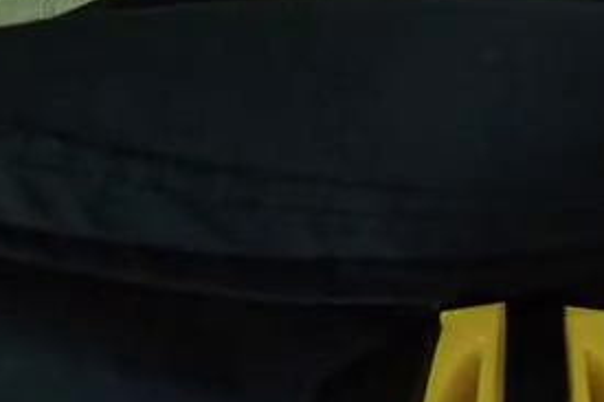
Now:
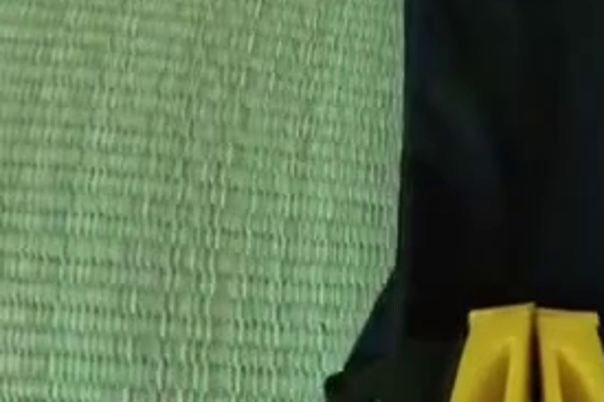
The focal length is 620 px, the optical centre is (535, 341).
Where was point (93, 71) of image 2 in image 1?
out of view
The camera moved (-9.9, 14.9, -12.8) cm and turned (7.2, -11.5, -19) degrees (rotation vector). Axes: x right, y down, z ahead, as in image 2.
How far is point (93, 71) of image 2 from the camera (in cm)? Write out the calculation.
In image 1: out of view, so can't triangulate
Depth by eye ≈ 17.1 cm
